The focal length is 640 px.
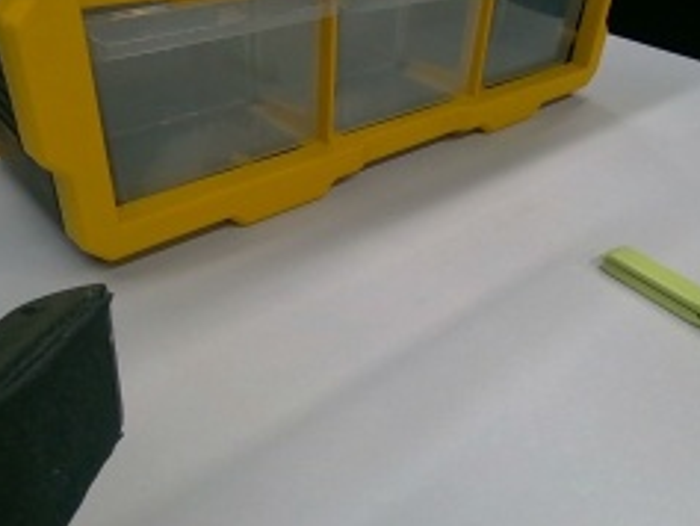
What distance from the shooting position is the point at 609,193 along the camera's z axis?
1.203 ft

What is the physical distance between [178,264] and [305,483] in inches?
5.10

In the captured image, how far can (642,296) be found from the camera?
0.288 meters

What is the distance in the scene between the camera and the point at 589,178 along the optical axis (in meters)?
0.381

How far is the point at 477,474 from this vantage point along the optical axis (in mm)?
207

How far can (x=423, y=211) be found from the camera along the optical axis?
339 millimetres

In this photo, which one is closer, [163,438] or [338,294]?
[163,438]

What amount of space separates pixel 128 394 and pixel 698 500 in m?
0.194

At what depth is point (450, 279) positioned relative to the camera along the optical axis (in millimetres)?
292

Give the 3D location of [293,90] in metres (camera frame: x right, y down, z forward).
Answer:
(-0.027, -0.084, 0.313)

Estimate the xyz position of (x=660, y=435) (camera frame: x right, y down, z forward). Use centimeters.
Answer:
(10.9, 6.1, 22.3)

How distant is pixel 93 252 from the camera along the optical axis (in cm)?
26.3

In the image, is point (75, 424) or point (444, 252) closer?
point (75, 424)

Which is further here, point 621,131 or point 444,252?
point 621,131

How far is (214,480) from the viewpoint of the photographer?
0.200m

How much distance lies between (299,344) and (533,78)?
29.4 centimetres

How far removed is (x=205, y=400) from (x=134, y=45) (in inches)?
5.17

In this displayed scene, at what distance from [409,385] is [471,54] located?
239mm

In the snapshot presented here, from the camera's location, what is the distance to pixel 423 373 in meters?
0.242

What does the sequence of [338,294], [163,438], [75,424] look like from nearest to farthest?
[75,424]
[163,438]
[338,294]

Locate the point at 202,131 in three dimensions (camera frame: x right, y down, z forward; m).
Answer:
(-0.066, -0.059, 0.289)

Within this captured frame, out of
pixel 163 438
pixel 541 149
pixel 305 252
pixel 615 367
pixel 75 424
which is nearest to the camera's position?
pixel 75 424

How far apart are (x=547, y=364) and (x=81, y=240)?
0.192m
